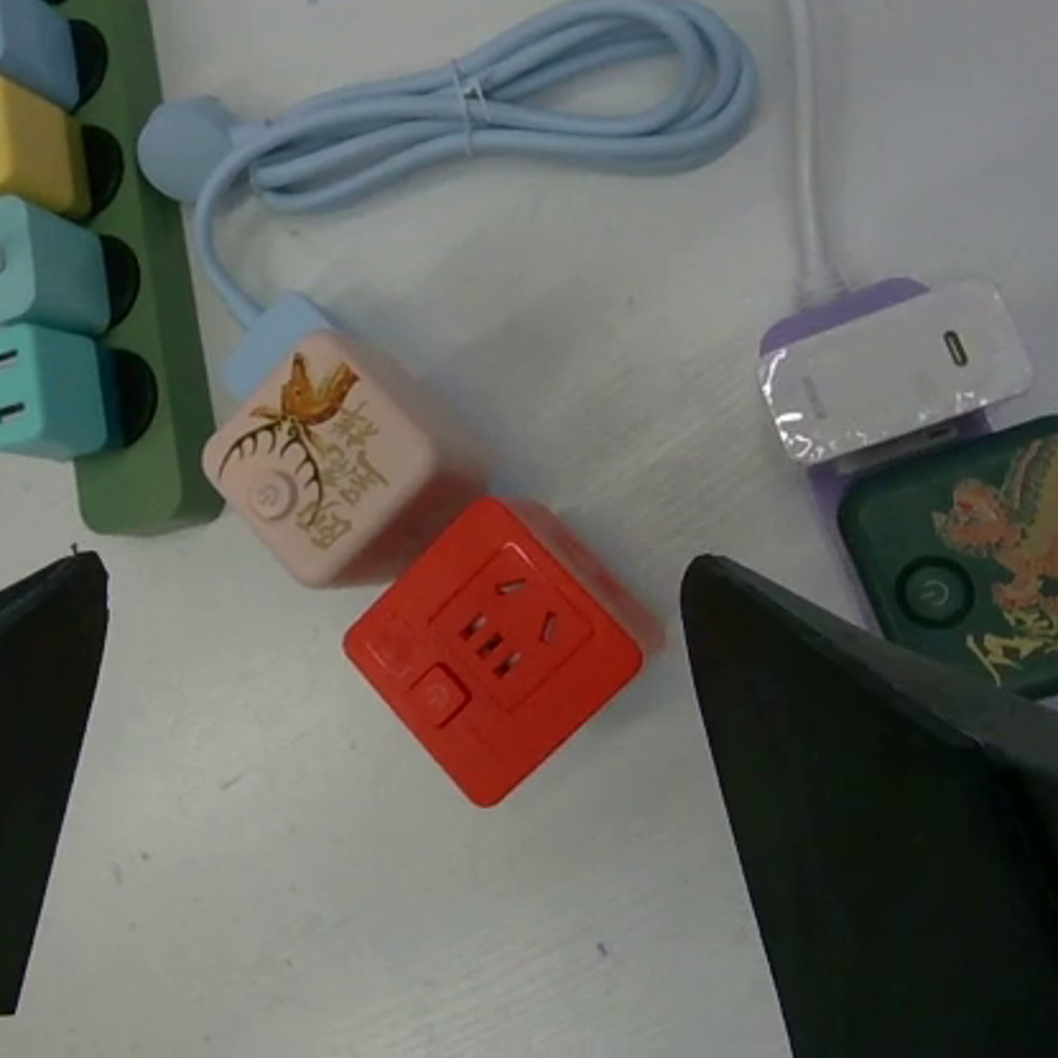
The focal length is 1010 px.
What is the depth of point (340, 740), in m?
0.357
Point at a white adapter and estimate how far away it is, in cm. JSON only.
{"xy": [893, 370], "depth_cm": 22.5}
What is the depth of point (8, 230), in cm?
33.3
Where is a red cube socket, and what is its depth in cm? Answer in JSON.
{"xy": [498, 651], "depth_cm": 25.2}
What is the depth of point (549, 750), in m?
0.246
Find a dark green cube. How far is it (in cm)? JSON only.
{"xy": [1008, 549], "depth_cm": 21.2}
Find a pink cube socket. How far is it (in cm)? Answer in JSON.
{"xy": [319, 460], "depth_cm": 27.3}
